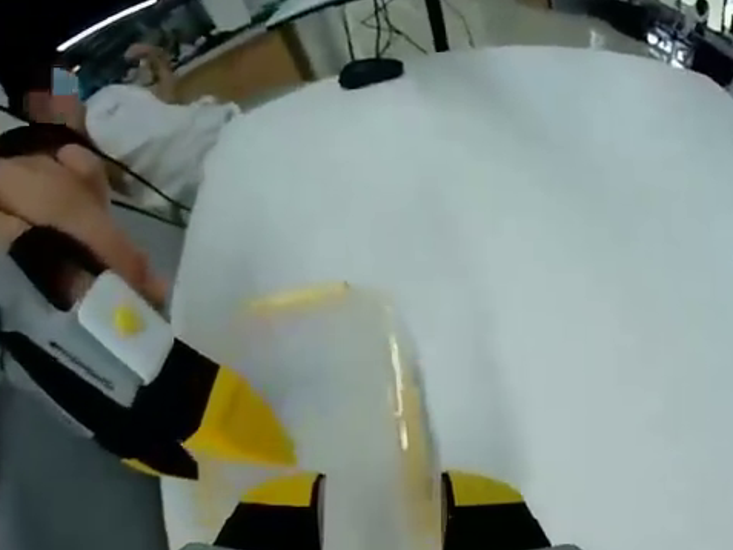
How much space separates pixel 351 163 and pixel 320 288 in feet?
0.50

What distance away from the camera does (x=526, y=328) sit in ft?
0.66

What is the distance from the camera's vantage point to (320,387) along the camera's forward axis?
0.22 m

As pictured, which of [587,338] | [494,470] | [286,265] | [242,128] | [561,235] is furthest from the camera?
[242,128]

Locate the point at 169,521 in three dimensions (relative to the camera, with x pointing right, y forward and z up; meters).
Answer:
(-0.181, 0.186, -0.208)

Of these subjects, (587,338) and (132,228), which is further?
(132,228)

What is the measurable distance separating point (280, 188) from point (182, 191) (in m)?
0.51

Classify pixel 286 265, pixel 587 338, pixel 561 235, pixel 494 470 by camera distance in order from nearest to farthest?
pixel 494 470 < pixel 587 338 < pixel 561 235 < pixel 286 265

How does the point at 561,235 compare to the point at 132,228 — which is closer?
the point at 561,235

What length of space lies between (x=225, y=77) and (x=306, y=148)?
1.66m

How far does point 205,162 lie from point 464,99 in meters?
0.64

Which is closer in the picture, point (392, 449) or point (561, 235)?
point (392, 449)

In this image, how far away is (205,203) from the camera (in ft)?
1.27

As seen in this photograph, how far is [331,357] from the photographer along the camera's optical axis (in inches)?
9.02

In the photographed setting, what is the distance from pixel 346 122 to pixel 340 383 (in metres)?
0.33

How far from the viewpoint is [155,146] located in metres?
0.64

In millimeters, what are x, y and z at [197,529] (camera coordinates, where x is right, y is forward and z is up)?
(-144, 179, -201)

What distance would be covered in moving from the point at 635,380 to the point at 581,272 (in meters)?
0.09

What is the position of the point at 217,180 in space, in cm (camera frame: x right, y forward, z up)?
(-20.7, 41.0, 13.8)

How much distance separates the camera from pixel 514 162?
285 mm

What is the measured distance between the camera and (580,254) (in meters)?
0.22

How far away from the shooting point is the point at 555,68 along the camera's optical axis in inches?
15.15

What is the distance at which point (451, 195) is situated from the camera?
27.8 centimetres
